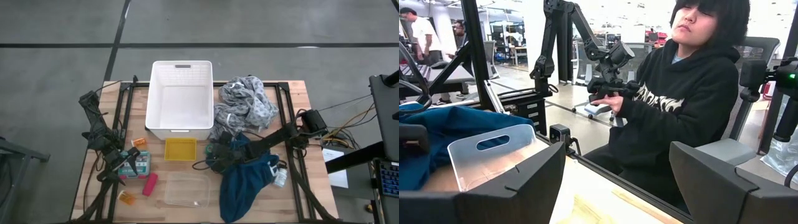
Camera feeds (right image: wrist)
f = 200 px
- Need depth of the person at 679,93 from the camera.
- about 55.8 cm
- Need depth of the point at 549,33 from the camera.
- about 81.2 cm
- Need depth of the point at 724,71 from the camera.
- about 50.8 cm
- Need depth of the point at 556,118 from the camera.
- about 313.6 cm
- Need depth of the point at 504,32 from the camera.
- about 403.7 cm
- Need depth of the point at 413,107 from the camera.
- about 47.6 cm
